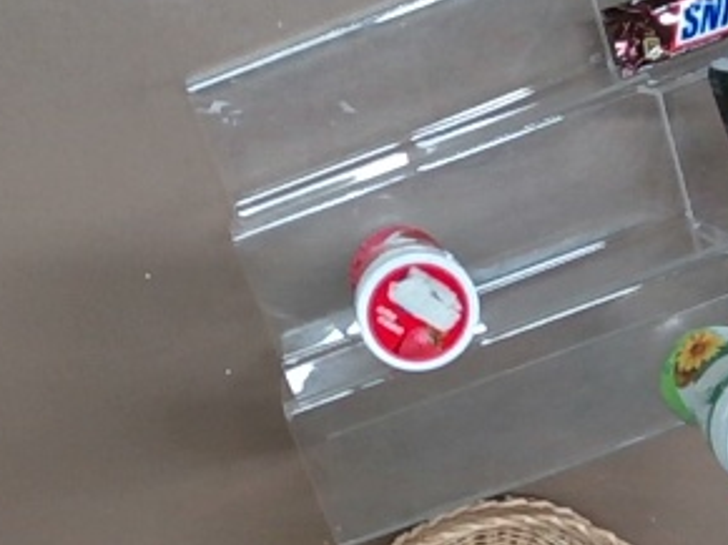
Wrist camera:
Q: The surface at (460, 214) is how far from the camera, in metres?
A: approx. 0.589 metres
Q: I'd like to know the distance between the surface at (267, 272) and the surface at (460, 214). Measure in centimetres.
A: approx. 11.9 centimetres
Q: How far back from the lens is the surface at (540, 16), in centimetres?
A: approx. 56.4 centimetres
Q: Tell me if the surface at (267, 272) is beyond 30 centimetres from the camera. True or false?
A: true
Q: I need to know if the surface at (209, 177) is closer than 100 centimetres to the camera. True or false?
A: true
